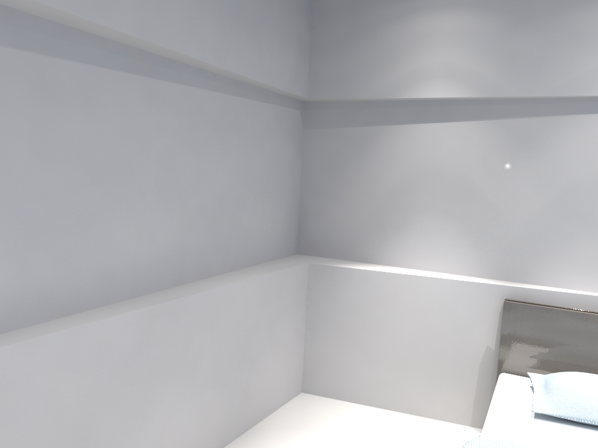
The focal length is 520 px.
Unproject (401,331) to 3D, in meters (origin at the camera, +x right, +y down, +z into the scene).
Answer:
(0.65, 0.68, 3.27)

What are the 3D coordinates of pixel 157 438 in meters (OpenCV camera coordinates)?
(-0.64, 0.97, 2.34)

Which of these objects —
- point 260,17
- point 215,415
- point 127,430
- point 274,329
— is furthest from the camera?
point 274,329

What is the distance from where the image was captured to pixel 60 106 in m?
1.91

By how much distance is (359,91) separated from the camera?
11.1 feet

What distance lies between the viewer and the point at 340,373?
344 cm

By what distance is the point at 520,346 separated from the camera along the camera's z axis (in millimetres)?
2940

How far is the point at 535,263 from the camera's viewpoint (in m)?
3.09

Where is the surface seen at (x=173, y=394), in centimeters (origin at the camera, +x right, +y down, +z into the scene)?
(-58, 79, 241)

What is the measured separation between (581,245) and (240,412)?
7.11 ft

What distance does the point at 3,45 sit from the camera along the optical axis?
1.70 meters

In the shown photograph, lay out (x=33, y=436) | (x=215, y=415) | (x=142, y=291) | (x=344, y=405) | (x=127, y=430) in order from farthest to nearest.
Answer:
(x=344, y=405) → (x=215, y=415) → (x=142, y=291) → (x=127, y=430) → (x=33, y=436)

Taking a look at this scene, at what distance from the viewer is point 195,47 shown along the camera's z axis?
7.80 feet

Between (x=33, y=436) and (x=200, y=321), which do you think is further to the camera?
(x=200, y=321)

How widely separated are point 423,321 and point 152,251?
5.68 ft

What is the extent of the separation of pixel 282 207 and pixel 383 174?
718 millimetres

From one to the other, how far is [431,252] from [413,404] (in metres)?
0.97

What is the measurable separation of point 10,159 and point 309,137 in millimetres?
2236

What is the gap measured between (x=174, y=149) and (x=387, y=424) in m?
2.05

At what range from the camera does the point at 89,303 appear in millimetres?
2116

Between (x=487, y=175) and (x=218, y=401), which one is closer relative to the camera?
(x=218, y=401)

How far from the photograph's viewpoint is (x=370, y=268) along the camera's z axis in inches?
132

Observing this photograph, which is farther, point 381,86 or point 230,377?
point 381,86
